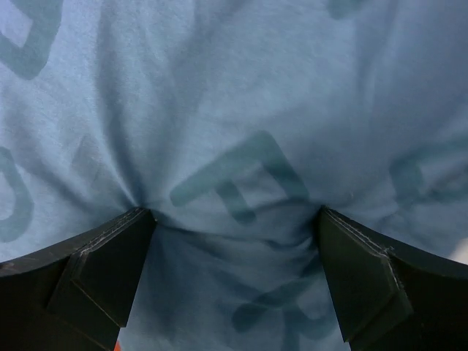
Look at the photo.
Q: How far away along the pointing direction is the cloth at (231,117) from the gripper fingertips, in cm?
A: ~1.4 cm.
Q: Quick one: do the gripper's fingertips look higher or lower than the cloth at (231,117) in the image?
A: Lower.
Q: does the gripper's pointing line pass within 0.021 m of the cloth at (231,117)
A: No.
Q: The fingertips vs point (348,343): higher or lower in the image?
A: Higher.
